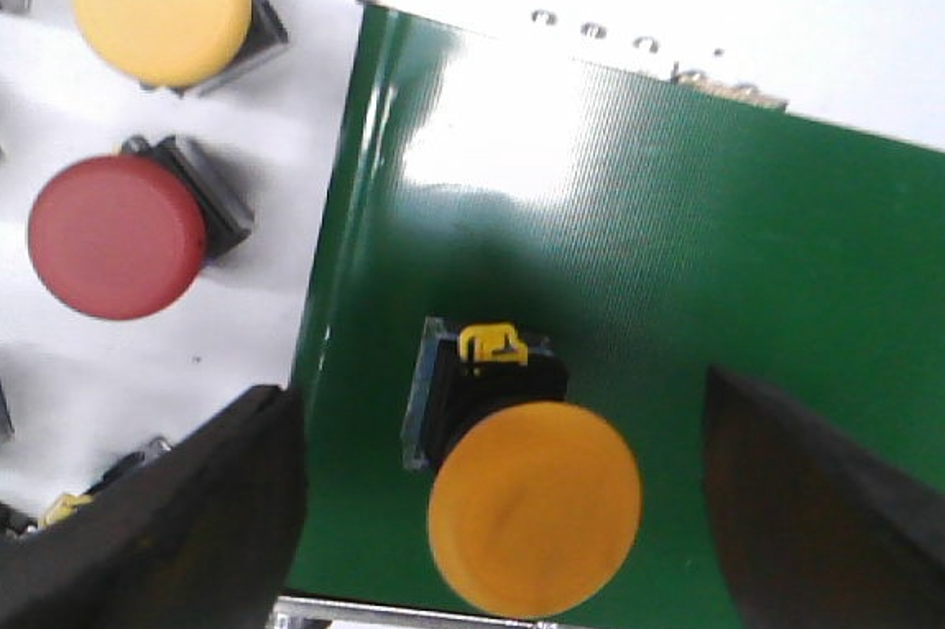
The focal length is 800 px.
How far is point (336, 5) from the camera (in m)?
0.256
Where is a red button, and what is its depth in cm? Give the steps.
Location: (115, 234)
Edge pixels: (116, 156), (116, 319)
Size in pixels = 319 - 156 = 163 px
Physical size ≈ 3.8 cm
Depth = focal length * physical size / size in pixels = 800 * 3.8 / 163 = 18.7 cm
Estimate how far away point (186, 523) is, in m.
0.081
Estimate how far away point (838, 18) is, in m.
0.282
